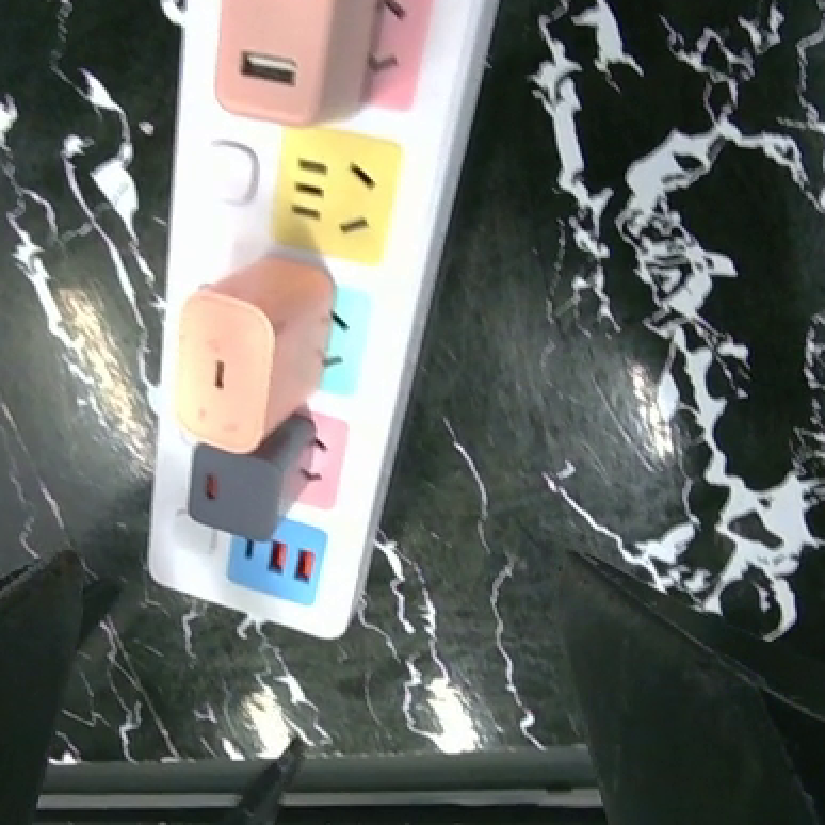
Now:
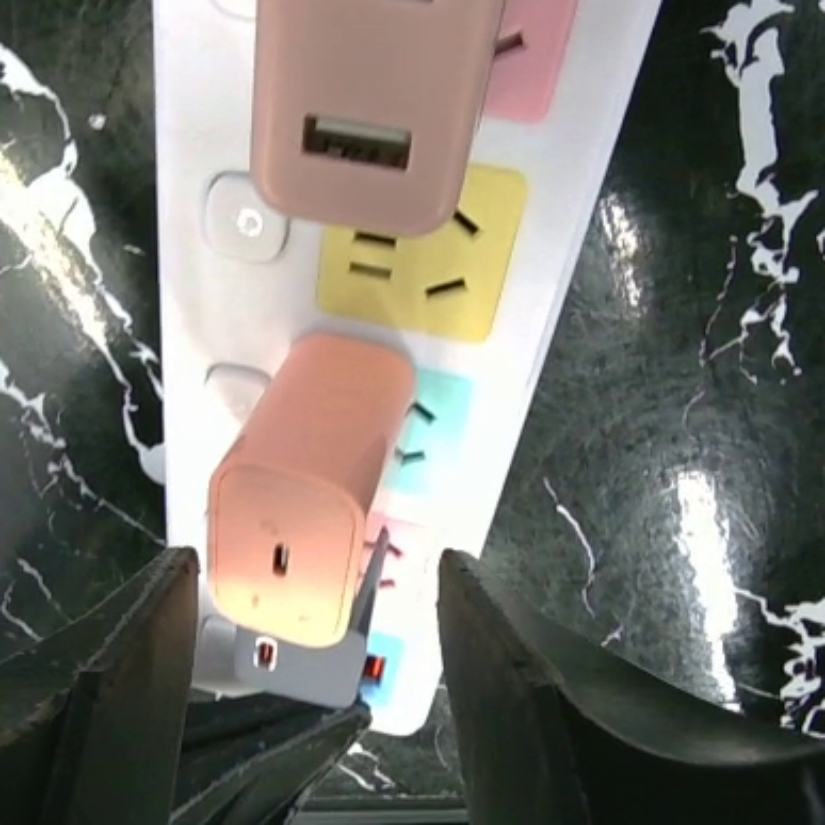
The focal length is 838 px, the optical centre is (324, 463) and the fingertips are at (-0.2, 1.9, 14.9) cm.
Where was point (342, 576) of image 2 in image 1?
[259, 388]
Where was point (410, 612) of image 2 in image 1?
[333, 506]
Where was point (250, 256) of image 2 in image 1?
[230, 199]
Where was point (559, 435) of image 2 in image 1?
[453, 380]
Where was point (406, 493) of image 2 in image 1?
[328, 392]
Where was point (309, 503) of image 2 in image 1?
[239, 322]
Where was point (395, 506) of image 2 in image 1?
[320, 402]
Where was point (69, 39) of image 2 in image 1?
[136, 74]
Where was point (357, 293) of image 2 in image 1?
[297, 228]
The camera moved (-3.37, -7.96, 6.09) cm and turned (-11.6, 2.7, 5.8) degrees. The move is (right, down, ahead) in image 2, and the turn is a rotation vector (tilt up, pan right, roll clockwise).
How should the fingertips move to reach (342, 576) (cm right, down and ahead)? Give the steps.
Same point in image 1: (259, 388)
Lens distortion: small
Without the rotation = (259, 388) rotated by (11.6, -2.7, -5.8) degrees = (199, 220)
Disparity in y = 220 - 576 = -356 px
Pixels from centre = 220 - 463 = -243 px
Depth = (focal length * move down - pixels from centre * move ahead) / disparity = (838 * (-7.96) - (-243) * 6.09) / (-356) = (-6670.48 - (-1479.87)) / (-356) = -5190.61 / (-356) = 14.6 cm
Right of the camera = (x - centre x) * depth / focal length = (342 - 324) * 14.6 / 838 = 0.3 cm
Down from the camera = (y - centre y) * depth / focal length = (576 - 463) * 14.6 / 838 = 2.0 cm
Offset = (right, down, depth) - fingertips = (0.3, 2.0, 14.6) - (-0.2, 1.9, 14.9) = (0.5, 0.1, -0.3) cm
Between the fingers? yes
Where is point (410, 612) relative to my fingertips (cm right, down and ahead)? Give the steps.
Same point in image 1: (333, 506)
Lens distortion: small
Without the rotation = (333, 506) rotated by (11.6, -2.7, -5.8) degrees = (289, 336)
Disparity in y = 336 - 612 = -276 px
Pixels from centre = 336 - 463 = -127 px
Depth = (focal length * move down - pixels from centre * move ahead) / disparity = (838 * (-7.96) - (-127) * 6.09) / (-276) = (-6670.48 - (-773.43)) / (-276) = -5897.05 / (-276) = 21.4 cm
Right of the camera = (x - centre x) * depth / focal length = (410 - 324) * 21.4 / 838 = 2.2 cm
Down from the camera = (y - centre y) * depth / focal length = (612 - 463) * 21.4 / 838 = 3.8 cm
Offset = (right, down, depth) - fingertips = (2.2, 3.8, 21.4) - (-0.2, 1.9, 14.9) = (2.4, 1.9, 6.5) cm
Between the fingers? no
